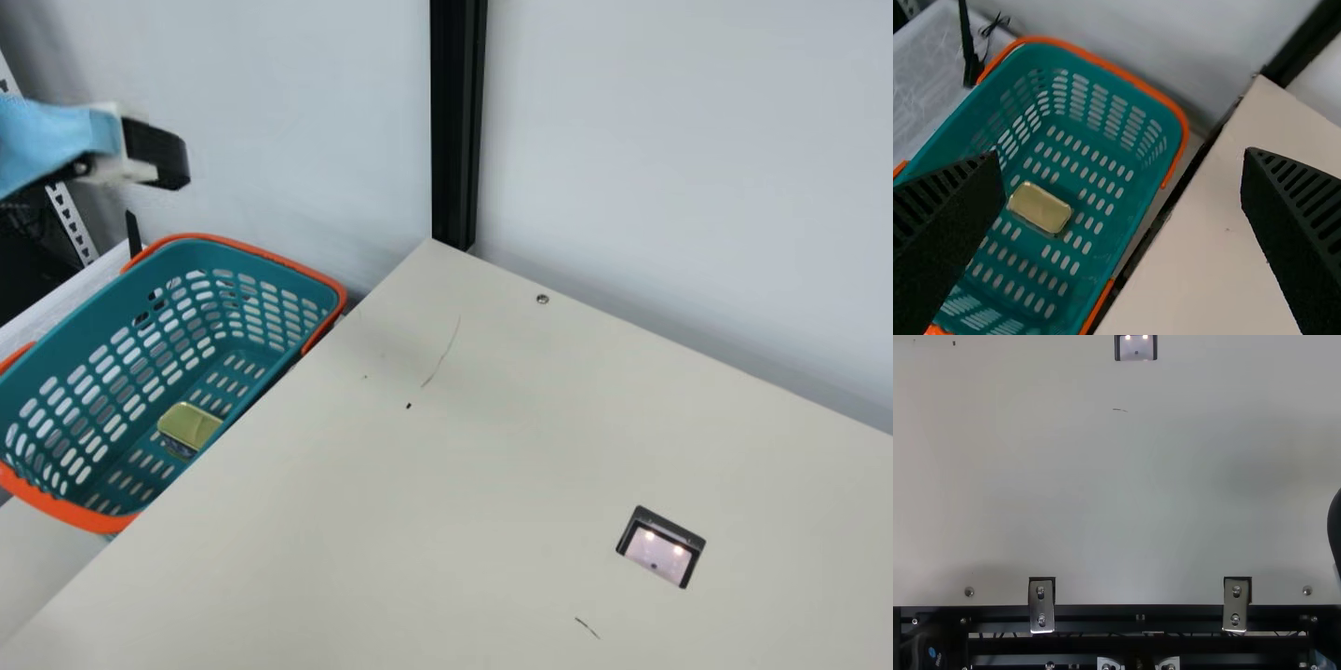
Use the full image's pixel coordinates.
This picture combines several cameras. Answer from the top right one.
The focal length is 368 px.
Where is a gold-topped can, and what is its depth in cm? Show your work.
Pixel: (1040, 208)
Edges: (1014, 192), (1066, 224)
Size in the image = √((1066 − 1014)² + (224 − 192)²) = 61 px
Actual size ≈ 9.4 cm
Depth = focal length × actual size / size in the image = 368 × 9.4 / 61 = 56.7 cm
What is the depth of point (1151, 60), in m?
0.691
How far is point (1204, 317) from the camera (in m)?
0.384
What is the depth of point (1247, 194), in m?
0.128
